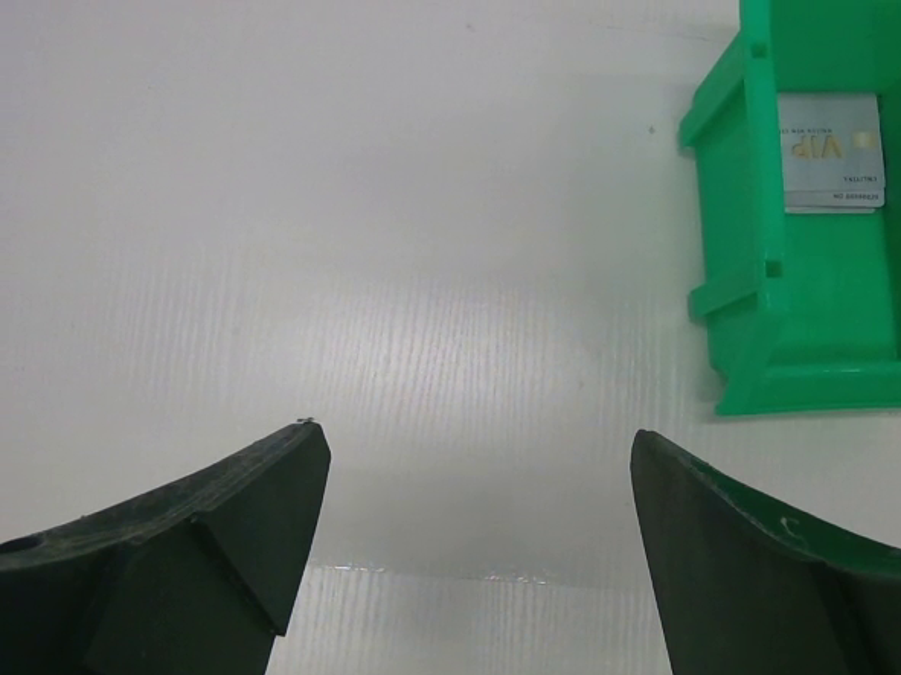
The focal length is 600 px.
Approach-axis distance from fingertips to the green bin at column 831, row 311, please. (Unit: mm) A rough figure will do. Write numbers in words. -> one hundred thirty-eight millimetres
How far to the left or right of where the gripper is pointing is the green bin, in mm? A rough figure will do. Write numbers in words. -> right by one hundred seventy-seven millimetres
